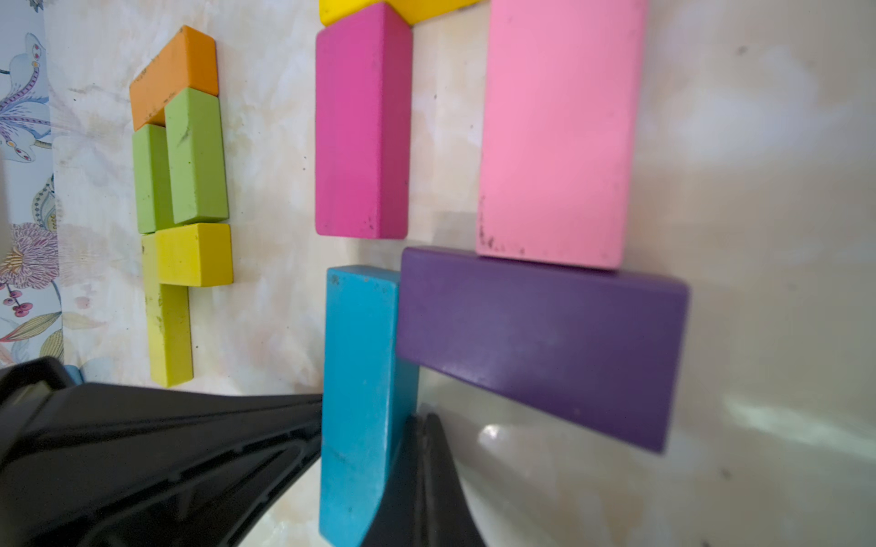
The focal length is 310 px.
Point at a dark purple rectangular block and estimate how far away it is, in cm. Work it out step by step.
Location: (561, 337)
Opposite edges: (398, 324), (677, 367)
Apparent size = √((677 - 398)² + (367 - 324)²) = 282 px
Actual size ≈ 5.9 cm
Distance from the camera = focal length · actual size / apparent size = 310 · 5.9 / 282 = 6.5 cm
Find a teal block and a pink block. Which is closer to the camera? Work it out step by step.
Teal block: at (369, 386), depth ≈ 8.8 cm
Pink block: at (564, 58), depth ≈ 5.9 cm
Depths: 5.9 < 8.8
Closer to the camera: pink block
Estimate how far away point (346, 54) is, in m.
0.090
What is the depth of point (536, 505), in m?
0.082
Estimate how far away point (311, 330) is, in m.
0.130
